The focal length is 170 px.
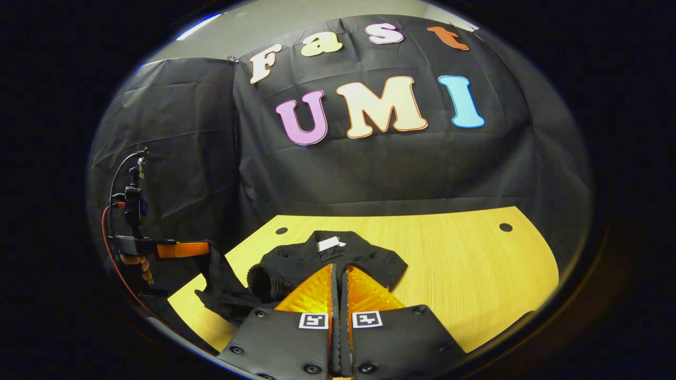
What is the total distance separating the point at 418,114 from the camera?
1.887ft

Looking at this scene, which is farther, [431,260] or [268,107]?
[268,107]

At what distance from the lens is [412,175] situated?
2.343ft

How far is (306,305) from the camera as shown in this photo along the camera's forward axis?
84mm

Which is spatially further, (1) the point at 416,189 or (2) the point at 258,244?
(1) the point at 416,189

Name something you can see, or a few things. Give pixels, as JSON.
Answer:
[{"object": "sleeve", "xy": [221, 285]}]

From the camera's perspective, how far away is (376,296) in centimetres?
9.2

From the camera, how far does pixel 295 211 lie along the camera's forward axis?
3.393 feet

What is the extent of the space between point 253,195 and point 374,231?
770 mm

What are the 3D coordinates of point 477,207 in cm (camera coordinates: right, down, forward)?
(71.3, 0.6, 65.1)

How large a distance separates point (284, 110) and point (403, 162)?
67.2 cm

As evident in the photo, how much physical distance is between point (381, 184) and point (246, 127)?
0.866 meters

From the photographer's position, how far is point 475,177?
59.7 centimetres

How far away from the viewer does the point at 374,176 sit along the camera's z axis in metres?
0.779

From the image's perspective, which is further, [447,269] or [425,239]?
[425,239]

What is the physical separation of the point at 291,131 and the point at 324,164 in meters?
0.271

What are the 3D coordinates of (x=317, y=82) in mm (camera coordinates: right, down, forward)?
(-83, -690, 641)

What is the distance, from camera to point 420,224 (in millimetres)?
530
